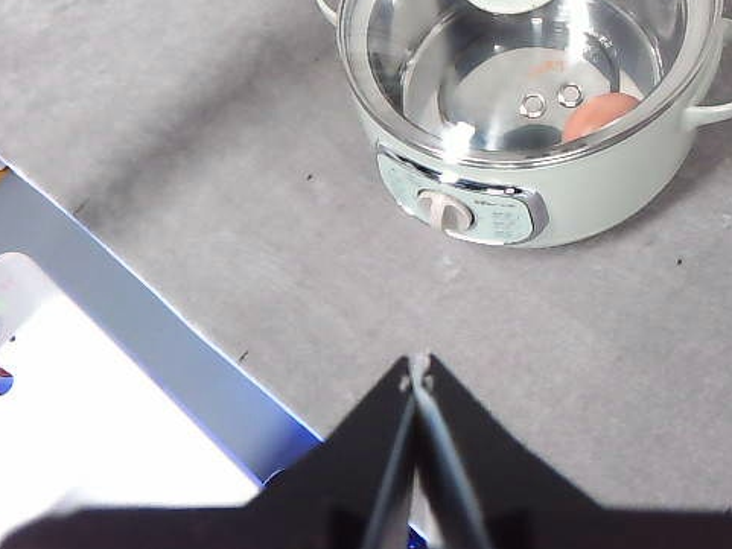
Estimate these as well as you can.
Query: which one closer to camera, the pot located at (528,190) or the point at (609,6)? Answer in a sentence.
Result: The pot located at (528,190) is closest.
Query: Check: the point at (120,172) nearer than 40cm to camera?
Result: no
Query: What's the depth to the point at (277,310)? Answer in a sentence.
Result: It's about 54.1cm away.
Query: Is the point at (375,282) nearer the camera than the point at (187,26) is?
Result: yes
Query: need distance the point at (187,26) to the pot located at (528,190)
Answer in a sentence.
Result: It comes to 43.1cm.
